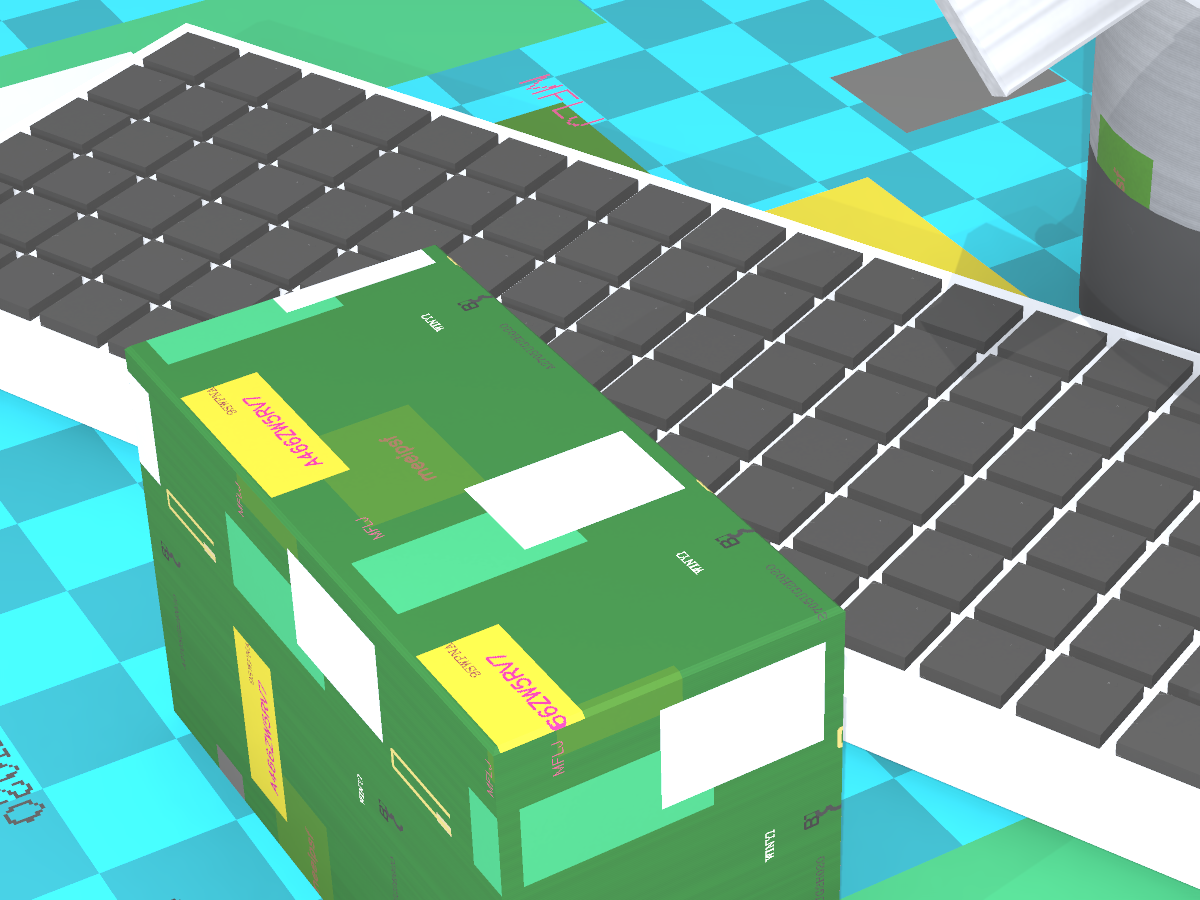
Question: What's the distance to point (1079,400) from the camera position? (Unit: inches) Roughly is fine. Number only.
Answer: 24

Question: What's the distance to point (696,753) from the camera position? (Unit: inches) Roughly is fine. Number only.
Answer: 18

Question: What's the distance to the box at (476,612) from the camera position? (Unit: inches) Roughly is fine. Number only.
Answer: 18

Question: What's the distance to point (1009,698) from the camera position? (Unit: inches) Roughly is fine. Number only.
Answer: 21

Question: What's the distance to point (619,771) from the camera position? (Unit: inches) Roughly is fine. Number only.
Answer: 18

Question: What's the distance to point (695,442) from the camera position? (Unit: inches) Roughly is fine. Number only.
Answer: 24

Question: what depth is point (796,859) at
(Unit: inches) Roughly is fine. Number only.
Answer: 19

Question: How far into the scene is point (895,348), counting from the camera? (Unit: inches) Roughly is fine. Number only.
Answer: 25

